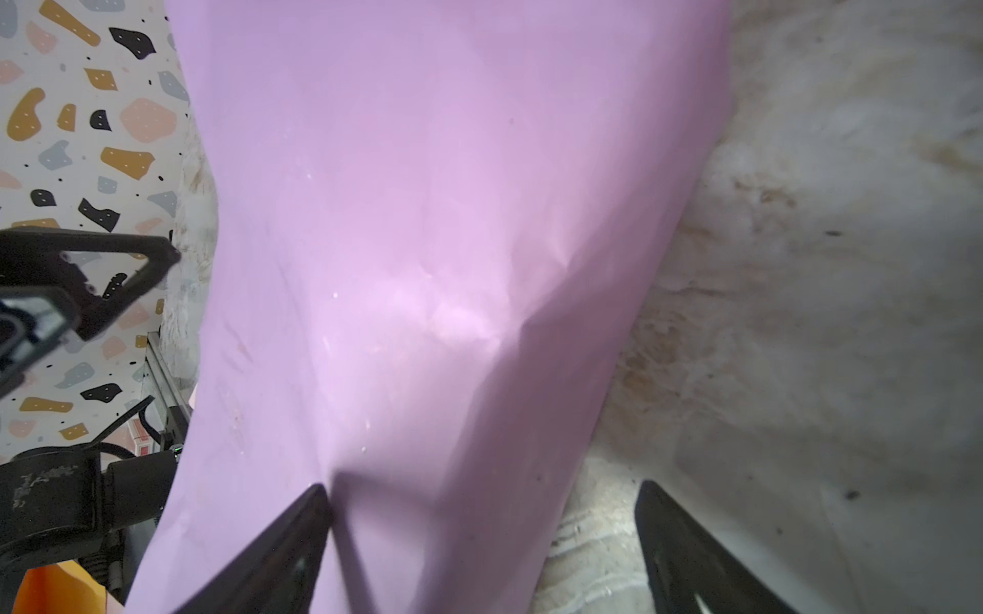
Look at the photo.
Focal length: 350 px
Query: Check whether the lilac paper-covered bulge seen at (x=455, y=156) sits less than 37 millimetres away from the jaw tips.
Result: no
